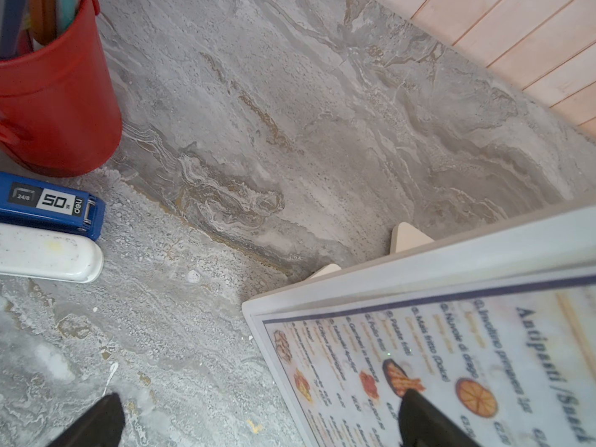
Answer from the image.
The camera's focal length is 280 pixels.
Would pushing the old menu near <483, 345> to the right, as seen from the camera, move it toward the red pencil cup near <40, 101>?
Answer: No
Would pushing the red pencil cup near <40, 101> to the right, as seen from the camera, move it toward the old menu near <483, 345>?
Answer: Yes
